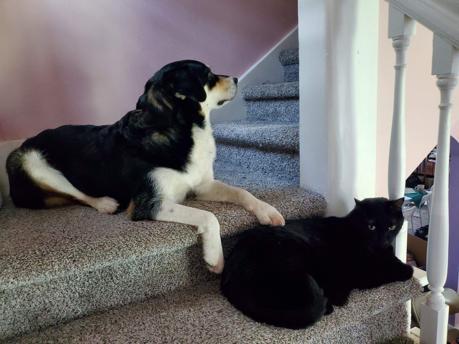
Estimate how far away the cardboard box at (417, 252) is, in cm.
295.9
